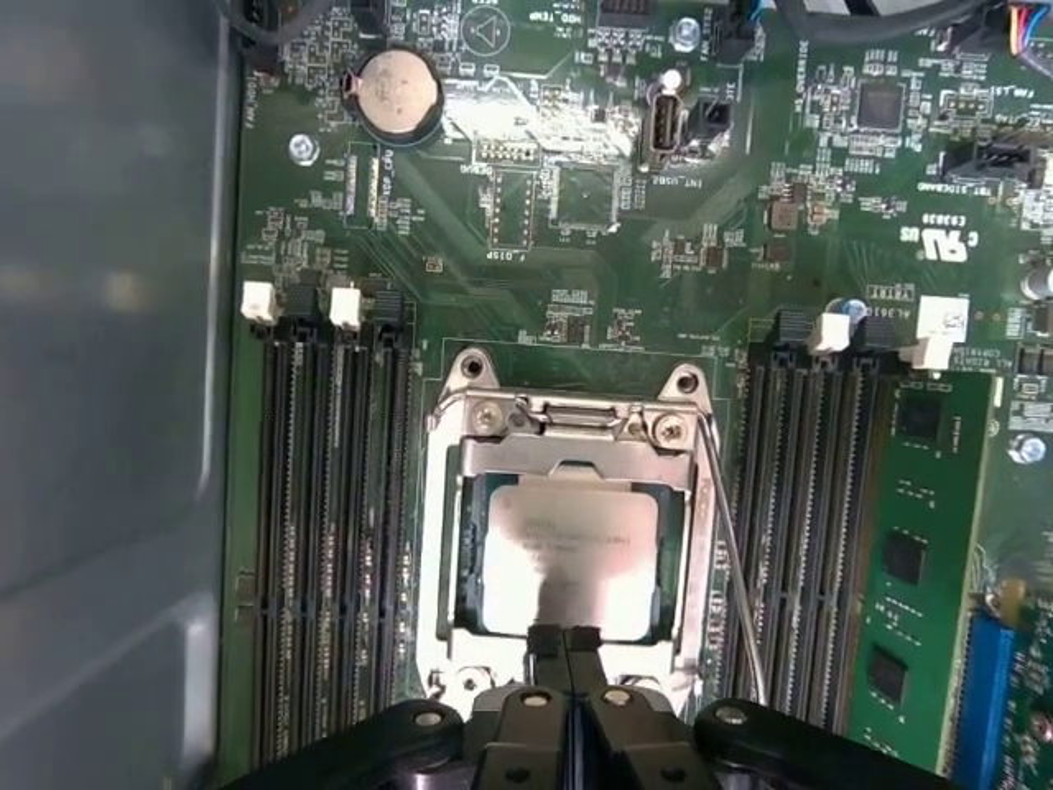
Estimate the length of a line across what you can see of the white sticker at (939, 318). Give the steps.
True span: about 1.3 cm
Opposite edges: (919, 317), (968, 321)
Apparent span = sqrt((968 - 919)^2 + (321 - 317)^2) = 49 px
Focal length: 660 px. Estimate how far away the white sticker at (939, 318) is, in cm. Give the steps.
Depth = focal length * true span / apparent span = 660 * 1.3 / 49 = 17.5 cm
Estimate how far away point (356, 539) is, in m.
0.17
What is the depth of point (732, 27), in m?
0.15
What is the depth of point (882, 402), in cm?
16.5
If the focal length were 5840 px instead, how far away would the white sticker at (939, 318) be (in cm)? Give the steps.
Depth = focal length * true span / apparent span = 5840 * 1.3 / 49 = 154.9 cm
